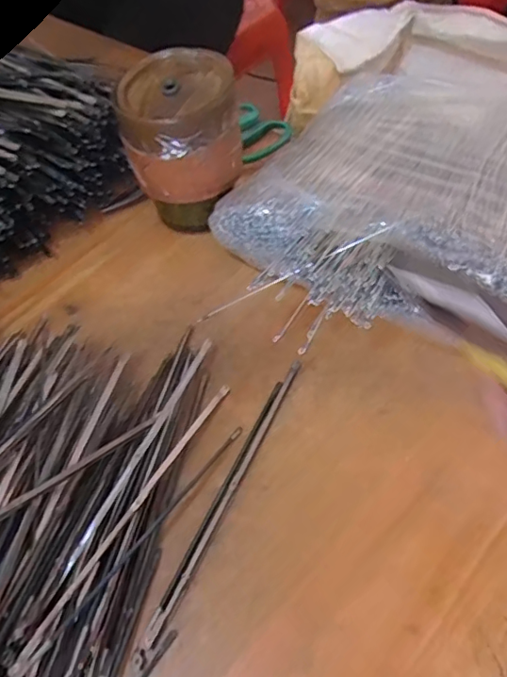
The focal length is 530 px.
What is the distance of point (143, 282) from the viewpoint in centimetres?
40.8

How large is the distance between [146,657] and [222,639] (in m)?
0.037

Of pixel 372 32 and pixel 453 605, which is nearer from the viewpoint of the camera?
pixel 453 605

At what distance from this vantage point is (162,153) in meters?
0.363

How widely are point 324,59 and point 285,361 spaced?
0.305 m

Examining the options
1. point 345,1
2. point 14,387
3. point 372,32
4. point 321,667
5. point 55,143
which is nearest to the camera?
point 321,667

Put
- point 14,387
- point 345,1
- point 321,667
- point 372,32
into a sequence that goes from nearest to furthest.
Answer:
point 321,667, point 14,387, point 372,32, point 345,1

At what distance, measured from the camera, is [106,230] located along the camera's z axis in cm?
44.5

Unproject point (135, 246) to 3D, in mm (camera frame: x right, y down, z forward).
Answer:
(-95, -74, 430)

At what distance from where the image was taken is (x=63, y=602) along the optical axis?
0.848 feet

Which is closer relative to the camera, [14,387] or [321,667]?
[321,667]

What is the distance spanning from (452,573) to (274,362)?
15.8 cm

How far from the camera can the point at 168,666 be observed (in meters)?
0.256

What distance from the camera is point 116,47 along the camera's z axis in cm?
65.1

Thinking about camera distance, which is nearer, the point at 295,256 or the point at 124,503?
the point at 124,503

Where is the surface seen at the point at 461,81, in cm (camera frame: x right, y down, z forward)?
(20.5, -25.3, 52.7)

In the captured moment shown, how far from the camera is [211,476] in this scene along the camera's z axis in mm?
309

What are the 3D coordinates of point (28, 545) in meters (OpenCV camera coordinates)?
(-0.111, 0.103, 0.265)

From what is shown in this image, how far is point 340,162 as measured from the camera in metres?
0.369

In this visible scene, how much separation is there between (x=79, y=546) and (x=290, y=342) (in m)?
0.176

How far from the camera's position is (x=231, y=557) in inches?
11.11

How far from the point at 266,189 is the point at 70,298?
168mm

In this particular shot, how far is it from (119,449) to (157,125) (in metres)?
0.208
